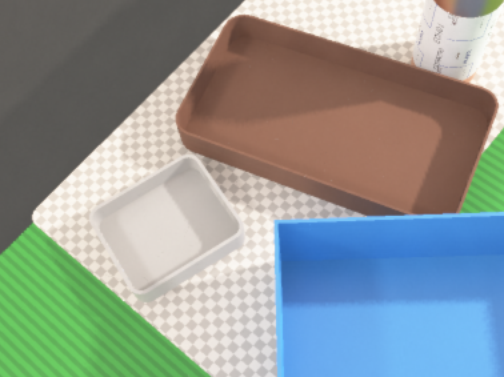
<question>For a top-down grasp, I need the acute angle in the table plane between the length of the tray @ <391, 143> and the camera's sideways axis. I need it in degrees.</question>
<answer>24</answer>
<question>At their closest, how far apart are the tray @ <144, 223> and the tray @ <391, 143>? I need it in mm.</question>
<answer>15</answer>
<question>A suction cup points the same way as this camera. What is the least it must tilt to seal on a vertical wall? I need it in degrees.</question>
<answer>64</answer>
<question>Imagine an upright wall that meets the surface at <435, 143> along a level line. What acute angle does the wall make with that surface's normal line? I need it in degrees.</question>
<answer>0</answer>
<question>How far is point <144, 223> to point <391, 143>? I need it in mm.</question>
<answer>265</answer>
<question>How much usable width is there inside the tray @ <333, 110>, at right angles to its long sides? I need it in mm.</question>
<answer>152</answer>
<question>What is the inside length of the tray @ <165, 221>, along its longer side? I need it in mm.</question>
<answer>118</answer>
